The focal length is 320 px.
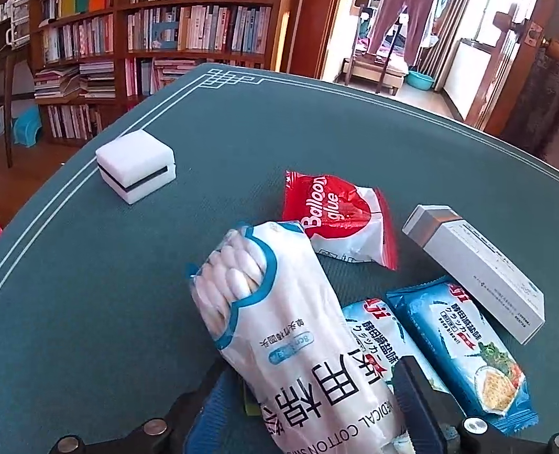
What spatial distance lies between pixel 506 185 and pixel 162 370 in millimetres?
374

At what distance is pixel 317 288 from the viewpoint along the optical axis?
10.6 centimetres

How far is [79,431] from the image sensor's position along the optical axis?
108mm

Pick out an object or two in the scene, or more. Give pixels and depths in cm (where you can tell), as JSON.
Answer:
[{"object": "red balloon glue bag", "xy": [337, 217], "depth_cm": 18.7}, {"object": "dark band", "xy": [148, 177]}, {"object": "white carton", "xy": [478, 271], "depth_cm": 15.4}]

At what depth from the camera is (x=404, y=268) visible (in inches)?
7.74

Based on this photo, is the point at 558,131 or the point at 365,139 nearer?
the point at 365,139

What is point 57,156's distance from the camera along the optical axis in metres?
1.633

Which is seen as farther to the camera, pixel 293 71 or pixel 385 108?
pixel 293 71

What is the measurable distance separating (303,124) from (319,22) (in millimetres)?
1175

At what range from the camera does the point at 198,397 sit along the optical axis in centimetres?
8.6

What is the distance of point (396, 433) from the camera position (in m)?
0.083

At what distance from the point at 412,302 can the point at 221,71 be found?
418 mm

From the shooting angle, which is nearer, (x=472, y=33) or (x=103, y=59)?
(x=103, y=59)

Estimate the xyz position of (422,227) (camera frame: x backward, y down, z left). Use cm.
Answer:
(-17.8, -0.2, -8.3)

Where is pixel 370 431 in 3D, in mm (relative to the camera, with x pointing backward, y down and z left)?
(-81, 62, -27)

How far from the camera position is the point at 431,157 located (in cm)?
31.0

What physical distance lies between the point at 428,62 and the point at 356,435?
4.563 m

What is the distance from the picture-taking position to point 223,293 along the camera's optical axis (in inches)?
4.32
